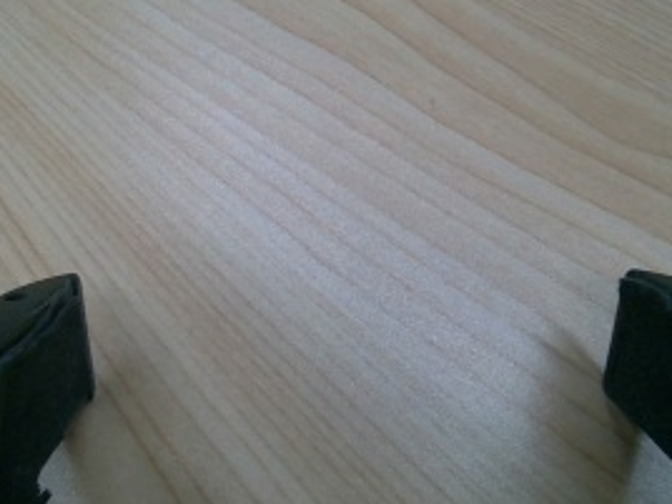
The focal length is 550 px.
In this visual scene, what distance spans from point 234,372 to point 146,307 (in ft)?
0.070

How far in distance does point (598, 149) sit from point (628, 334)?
0.192 ft

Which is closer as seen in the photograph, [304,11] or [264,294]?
[264,294]

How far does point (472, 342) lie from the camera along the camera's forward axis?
0.102 m

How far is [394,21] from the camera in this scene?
0.140 m

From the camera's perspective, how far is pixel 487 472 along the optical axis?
9.2 centimetres

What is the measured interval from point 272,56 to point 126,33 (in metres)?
0.038

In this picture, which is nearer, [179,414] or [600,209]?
[179,414]

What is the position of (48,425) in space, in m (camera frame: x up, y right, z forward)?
(-0.023, -0.038, 0.069)

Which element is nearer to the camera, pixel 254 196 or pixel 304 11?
pixel 254 196

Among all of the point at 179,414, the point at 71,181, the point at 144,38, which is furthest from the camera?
the point at 144,38

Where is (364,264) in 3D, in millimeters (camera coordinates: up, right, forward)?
(-2, 5, 108)

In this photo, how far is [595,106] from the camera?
0.131m

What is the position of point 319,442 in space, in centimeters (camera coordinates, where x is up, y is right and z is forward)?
(-3.2, -0.3, 9.2)

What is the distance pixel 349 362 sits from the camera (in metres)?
0.099

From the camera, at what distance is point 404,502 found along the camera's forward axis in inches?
3.50

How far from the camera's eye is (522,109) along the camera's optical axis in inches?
5.08

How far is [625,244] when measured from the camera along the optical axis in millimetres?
114

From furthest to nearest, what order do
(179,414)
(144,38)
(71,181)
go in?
(144,38) > (71,181) > (179,414)

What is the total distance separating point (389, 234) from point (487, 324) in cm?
2.6

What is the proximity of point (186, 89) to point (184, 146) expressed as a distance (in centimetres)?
1.7

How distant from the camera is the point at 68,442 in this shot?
0.294ft

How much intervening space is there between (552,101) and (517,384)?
6.9cm
